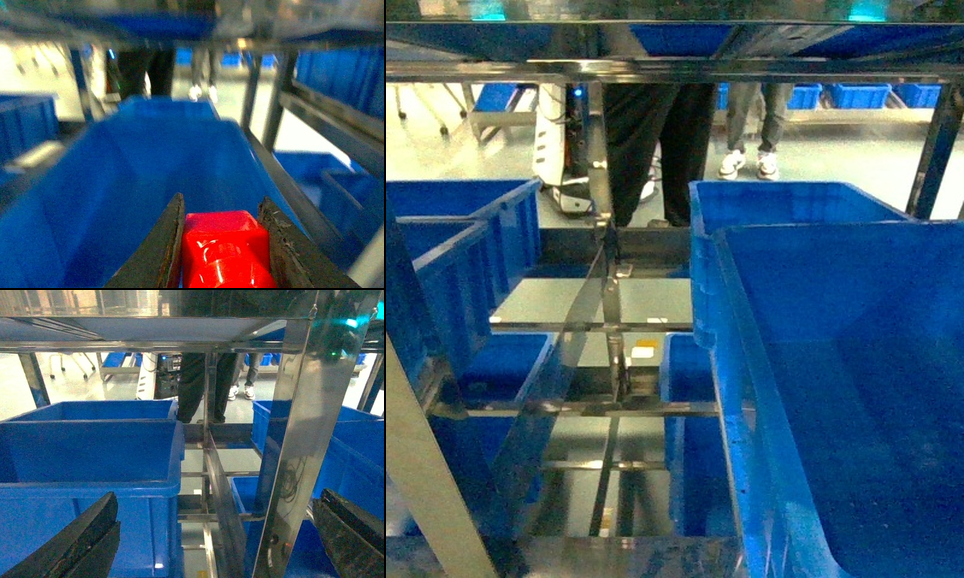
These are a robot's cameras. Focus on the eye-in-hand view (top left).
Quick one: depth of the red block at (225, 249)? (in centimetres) 7.5 centimetres
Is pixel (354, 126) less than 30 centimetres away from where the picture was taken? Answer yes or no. no
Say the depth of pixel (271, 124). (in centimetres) 98.6 centimetres
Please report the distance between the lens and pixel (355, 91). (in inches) 24.2 inches
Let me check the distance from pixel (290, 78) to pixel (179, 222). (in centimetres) 93.8 centimetres
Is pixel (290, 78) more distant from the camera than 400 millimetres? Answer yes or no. yes
